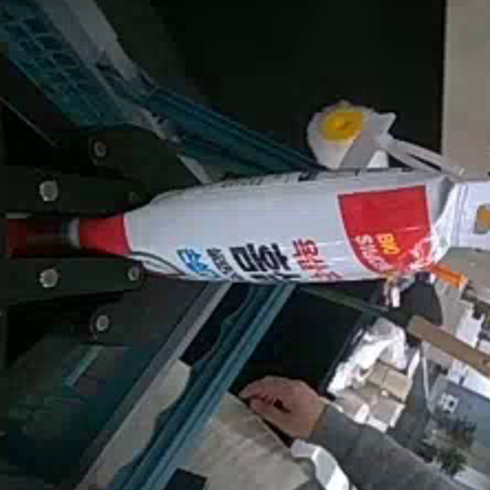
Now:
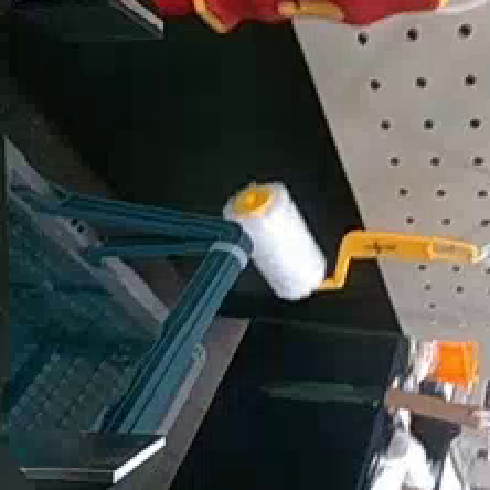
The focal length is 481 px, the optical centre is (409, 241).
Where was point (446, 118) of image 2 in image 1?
out of view
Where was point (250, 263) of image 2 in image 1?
[302, 152]
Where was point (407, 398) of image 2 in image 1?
[428, 330]
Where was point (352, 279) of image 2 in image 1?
hidden
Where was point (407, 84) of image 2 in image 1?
out of view
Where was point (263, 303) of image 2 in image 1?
hidden
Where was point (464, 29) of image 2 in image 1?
out of view
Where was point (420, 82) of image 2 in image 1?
out of view
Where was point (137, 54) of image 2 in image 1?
out of view
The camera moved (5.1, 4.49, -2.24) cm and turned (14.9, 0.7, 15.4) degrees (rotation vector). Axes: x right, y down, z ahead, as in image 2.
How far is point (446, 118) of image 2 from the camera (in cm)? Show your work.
In image 1: out of view, so can't triangulate
Depth ≈ 29.4 cm
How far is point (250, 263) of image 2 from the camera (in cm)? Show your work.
In image 1: (302, 152)
Lens distortion: small
Corrected for the turn = (302, 152) rotated by (-14.9, -0.7, -15.4) degrees = (294, 309)
Shift in y = 309 - 263 = 46 px
Pixels from centre = 309 - 241 = 68 px
Depth = (focal length * move down - pixels from centre * move ahead) / shift = (481 * 4.49 - 68 * (-2.24)) / 46 = (2159.69 - (-152.32)) / 46 = 2312.01 / 46 = 50.3 cm
